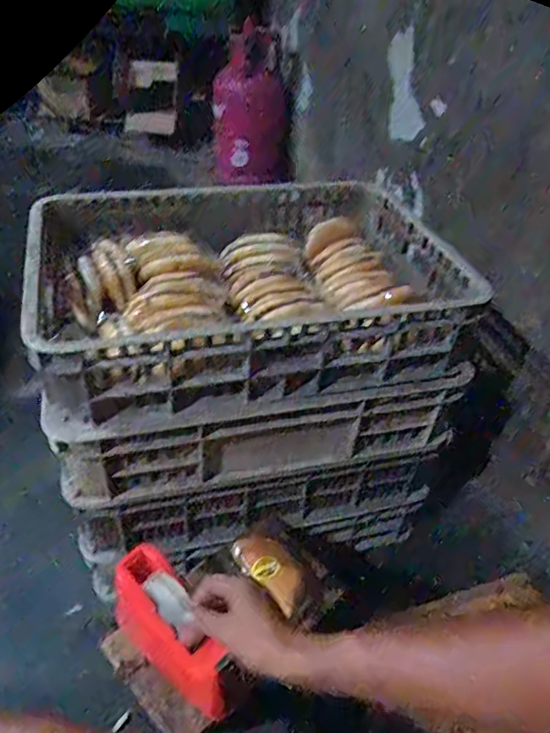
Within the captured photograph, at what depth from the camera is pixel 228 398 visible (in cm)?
75.7

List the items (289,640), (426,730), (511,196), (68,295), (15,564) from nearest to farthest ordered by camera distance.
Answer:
(426,730), (289,640), (511,196), (68,295), (15,564)

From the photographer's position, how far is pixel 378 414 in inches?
33.14

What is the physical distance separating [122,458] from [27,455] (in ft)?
1.104

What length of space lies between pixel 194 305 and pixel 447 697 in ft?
1.918

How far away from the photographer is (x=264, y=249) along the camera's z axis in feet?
3.218

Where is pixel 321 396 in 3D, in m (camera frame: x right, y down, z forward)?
(0.068, 0.043, 0.800)

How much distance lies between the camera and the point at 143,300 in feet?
2.733

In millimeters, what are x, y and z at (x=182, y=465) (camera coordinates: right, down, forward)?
(-134, 144, 803)

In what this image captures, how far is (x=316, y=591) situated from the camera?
863mm

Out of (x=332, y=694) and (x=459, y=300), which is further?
(x=459, y=300)

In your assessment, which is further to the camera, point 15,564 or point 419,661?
point 15,564

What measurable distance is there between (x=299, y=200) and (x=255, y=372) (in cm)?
52.6

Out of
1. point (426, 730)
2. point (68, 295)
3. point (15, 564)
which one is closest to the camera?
point (426, 730)

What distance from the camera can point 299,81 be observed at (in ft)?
3.107

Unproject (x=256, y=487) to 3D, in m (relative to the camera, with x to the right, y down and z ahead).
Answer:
(-0.029, 0.194, 0.886)

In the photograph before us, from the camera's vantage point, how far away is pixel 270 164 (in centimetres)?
111.0

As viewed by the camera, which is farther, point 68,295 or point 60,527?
point 60,527

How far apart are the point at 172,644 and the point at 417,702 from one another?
32.0 cm

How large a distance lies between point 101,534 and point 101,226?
502 mm

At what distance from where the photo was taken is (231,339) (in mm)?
699

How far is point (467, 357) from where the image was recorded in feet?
2.636

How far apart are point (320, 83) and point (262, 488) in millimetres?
666
